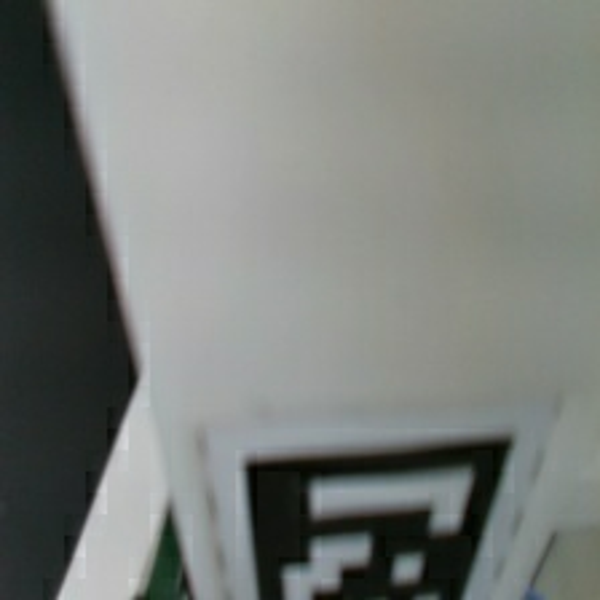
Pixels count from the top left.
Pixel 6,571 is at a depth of 151 mm.
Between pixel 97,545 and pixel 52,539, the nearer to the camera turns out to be pixel 97,545.
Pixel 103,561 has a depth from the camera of 131 mm.
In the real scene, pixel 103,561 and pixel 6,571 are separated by 50 mm, point to point.
